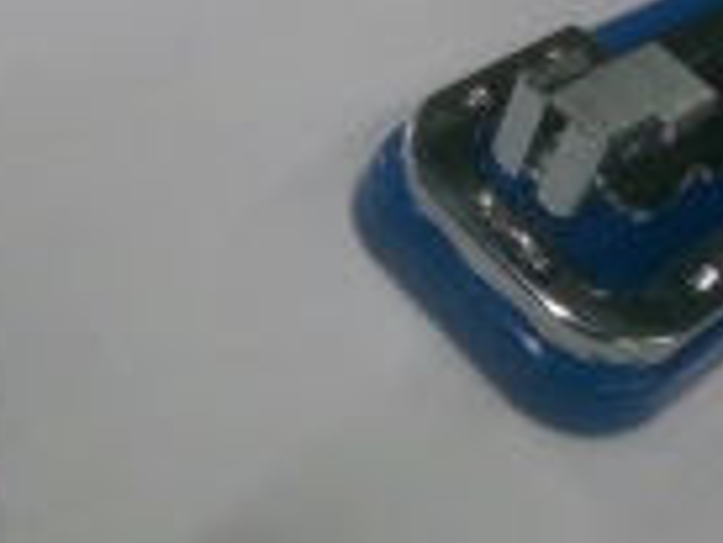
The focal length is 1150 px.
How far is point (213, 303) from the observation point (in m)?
0.17

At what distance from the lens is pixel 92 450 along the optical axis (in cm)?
15.0

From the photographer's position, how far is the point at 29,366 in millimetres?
156

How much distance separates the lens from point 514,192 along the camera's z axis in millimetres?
165

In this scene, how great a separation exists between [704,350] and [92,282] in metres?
0.09

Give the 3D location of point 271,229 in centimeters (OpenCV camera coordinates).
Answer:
(-1.4, -0.6, 17.6)

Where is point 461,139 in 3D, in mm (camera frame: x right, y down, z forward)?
(15, -19, 171)

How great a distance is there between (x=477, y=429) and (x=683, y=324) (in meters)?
0.03

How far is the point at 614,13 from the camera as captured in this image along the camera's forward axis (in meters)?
0.22

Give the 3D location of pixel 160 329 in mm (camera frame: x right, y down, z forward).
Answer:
(-28, 8, 163)

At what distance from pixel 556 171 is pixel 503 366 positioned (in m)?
0.03

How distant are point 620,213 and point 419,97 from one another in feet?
0.18

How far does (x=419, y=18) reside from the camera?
0.21 meters

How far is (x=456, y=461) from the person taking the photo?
0.16 metres

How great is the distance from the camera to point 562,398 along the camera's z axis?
0.16 metres

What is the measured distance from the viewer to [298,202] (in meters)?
0.18
